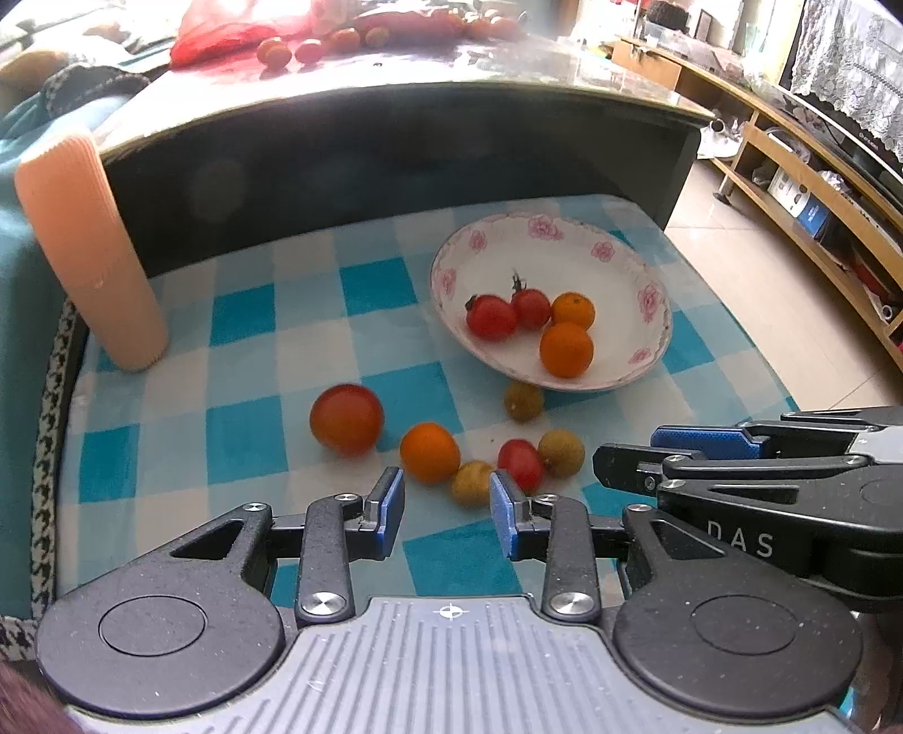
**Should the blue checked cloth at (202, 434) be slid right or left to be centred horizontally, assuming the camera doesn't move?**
right

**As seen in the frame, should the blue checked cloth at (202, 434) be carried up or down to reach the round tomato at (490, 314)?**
up

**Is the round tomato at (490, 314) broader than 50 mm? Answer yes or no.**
No.

